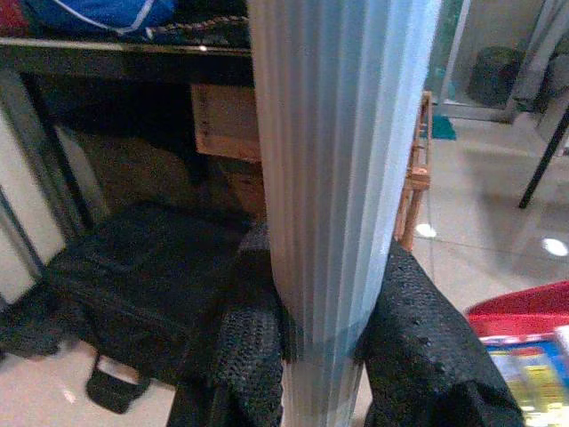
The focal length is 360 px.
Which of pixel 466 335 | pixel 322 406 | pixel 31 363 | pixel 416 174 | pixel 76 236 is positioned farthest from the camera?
pixel 76 236

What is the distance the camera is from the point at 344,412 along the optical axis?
95 millimetres

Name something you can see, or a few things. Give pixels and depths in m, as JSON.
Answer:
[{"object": "black bag", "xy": [133, 268], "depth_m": 0.861}]

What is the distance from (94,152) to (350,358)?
1.227 meters

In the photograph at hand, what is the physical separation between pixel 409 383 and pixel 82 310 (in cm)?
92.4

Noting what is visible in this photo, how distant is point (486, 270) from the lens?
45.25 inches

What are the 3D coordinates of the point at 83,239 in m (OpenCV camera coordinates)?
(-0.523, 0.071, 0.935)

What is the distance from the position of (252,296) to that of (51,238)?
4.081ft

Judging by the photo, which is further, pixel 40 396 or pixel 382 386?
pixel 40 396

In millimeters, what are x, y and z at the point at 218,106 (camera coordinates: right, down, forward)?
(-155, -243, 834)

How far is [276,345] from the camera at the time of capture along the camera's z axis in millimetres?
65

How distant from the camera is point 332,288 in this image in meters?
0.061

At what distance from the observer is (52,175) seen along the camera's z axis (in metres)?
1.014

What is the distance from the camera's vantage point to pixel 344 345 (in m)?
0.070

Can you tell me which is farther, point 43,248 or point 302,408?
point 43,248

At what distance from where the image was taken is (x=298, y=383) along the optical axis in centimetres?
8.8

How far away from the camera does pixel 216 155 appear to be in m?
0.915

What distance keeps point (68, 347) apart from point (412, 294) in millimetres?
1118
